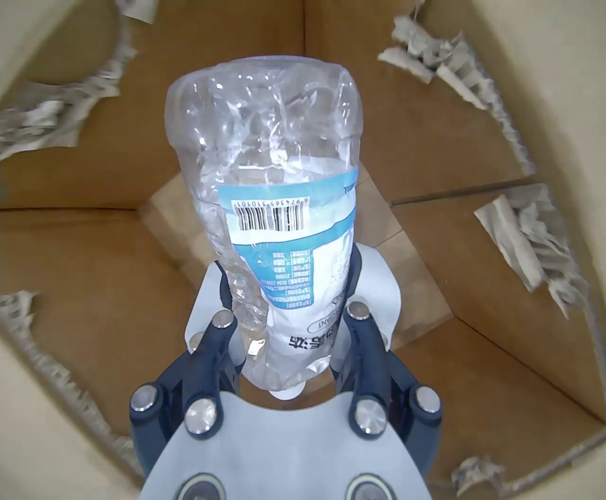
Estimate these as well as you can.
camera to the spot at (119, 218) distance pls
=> about 0.219 m
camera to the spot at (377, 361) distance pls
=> about 0.070 m
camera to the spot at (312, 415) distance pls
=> about 0.058 m
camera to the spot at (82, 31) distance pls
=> about 0.078 m
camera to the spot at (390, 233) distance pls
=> about 0.239 m
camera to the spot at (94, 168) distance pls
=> about 0.149 m
